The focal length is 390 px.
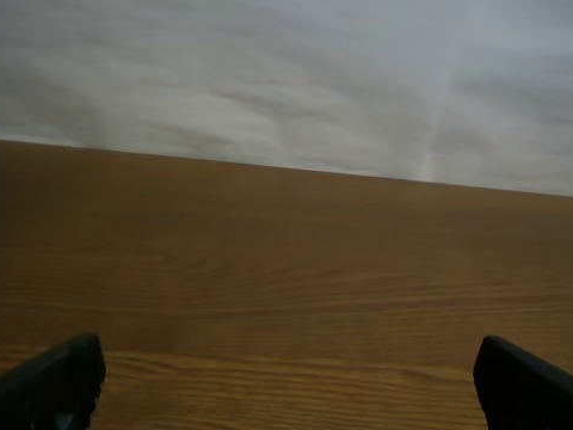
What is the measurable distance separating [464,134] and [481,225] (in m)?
0.164

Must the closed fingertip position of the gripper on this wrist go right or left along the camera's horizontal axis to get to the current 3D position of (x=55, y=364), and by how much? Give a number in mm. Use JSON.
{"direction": "left", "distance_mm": 48}

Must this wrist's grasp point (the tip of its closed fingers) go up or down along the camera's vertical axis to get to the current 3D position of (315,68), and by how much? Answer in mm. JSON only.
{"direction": "up", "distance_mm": 250}

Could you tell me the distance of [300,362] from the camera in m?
0.306

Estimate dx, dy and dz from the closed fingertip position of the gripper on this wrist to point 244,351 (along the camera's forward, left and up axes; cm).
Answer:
(21.2, 3.4, -7.3)

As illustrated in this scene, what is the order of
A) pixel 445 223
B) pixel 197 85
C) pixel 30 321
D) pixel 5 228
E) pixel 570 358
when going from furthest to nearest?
pixel 197 85
pixel 445 223
pixel 5 228
pixel 570 358
pixel 30 321

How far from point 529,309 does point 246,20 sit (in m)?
0.495

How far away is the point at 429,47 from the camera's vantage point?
0.551 m

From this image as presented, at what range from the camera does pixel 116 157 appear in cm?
58.8

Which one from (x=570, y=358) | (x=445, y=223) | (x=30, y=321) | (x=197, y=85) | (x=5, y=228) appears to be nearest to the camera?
(x=30, y=321)

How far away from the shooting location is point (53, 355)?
0.081 m

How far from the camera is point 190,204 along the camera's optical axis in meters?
0.491

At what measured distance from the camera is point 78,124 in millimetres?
602

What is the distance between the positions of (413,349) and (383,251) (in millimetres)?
143

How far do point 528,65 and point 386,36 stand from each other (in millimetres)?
218

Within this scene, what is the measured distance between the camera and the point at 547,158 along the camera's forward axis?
0.641 metres

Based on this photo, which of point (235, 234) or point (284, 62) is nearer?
point (235, 234)

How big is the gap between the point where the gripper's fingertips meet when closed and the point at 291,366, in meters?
0.222

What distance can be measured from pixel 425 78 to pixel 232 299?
439 millimetres

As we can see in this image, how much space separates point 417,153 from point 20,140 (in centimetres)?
63.1

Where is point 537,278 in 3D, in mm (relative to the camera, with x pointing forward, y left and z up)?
(443, -291, -74)

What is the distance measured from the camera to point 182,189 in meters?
0.522

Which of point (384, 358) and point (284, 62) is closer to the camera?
point (384, 358)

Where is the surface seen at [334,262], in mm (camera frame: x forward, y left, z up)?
(424, -53, -52)

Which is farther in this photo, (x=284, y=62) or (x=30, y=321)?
(x=284, y=62)

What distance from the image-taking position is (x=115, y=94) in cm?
58.0

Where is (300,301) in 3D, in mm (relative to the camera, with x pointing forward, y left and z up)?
(365, -13, -82)
